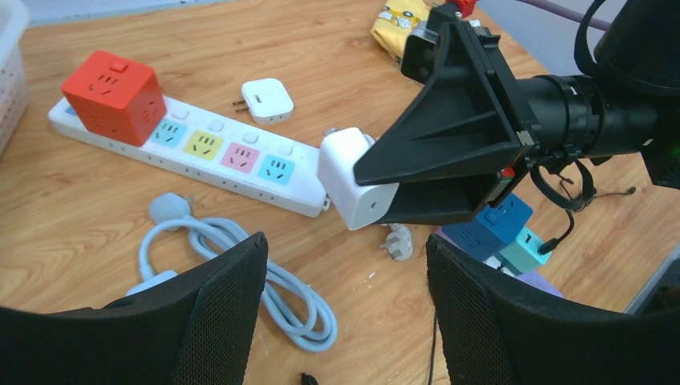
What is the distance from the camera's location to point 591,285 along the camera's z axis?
449mm

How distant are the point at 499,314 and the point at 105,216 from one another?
38.6 centimetres

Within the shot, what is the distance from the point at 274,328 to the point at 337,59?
0.414m

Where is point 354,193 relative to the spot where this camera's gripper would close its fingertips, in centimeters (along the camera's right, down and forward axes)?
(0.5, -2.0, 2.9)

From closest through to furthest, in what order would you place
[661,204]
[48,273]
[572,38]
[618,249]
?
[48,273]
[618,249]
[661,204]
[572,38]

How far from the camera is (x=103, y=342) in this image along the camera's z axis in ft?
0.168

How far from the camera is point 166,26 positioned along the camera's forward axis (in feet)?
1.634

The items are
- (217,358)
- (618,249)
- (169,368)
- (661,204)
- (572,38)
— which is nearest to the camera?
(169,368)

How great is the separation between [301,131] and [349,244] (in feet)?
0.551

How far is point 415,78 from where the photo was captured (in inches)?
11.49

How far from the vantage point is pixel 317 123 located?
475 millimetres

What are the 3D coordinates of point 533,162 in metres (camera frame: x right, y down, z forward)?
(0.114, -0.020, 0.209)

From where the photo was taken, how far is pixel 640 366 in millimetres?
43

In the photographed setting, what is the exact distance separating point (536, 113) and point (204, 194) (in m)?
0.327

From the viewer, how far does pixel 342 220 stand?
1.339 ft

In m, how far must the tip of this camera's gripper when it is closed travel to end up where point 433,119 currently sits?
0.088

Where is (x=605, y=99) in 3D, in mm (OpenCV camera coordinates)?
(156, -58, 206)

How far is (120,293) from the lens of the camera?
1.030 feet

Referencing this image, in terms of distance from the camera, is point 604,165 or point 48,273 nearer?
point 48,273

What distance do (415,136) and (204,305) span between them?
0.136 m

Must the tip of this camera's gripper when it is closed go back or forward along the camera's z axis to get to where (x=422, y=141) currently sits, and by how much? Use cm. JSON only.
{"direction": "forward", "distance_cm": 3.4}

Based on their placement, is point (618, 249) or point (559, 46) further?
point (559, 46)

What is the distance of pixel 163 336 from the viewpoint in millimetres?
67

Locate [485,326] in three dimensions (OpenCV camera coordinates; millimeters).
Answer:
(33, 31, 82)

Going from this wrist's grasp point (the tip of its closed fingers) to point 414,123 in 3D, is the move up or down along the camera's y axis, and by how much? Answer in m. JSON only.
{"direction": "up", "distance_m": 0.058}

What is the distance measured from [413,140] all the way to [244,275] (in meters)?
0.112

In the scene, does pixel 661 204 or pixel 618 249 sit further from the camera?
pixel 661 204
